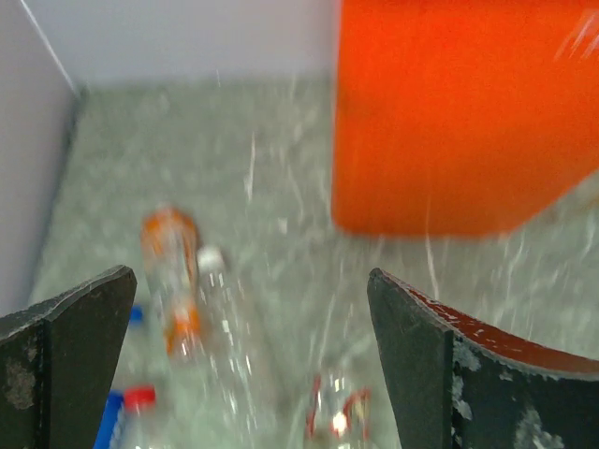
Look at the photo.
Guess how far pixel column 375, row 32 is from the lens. 24.0 centimeters.
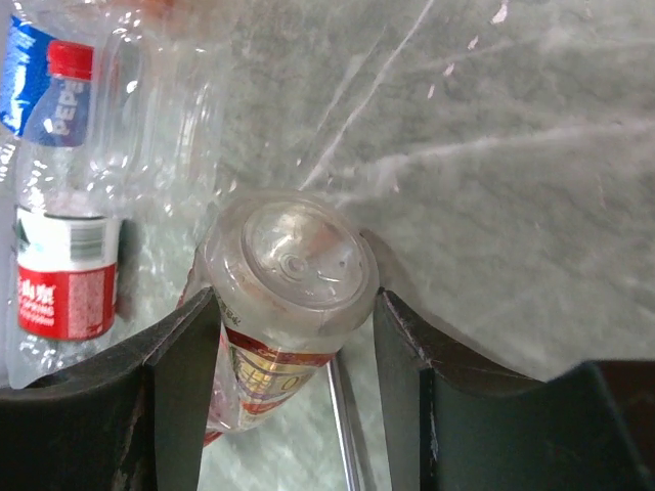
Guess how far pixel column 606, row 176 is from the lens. 12.0 centimeters.
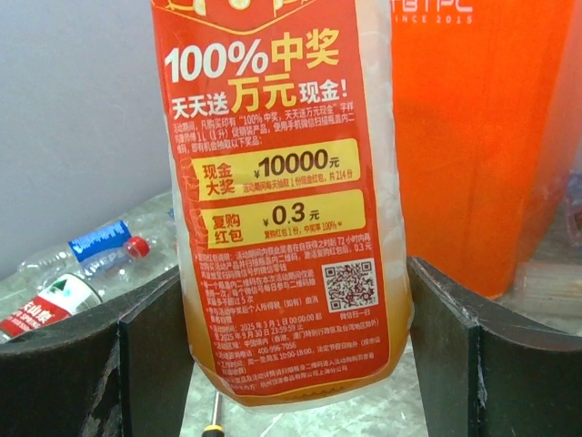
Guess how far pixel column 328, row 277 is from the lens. 10.0 centimeters.
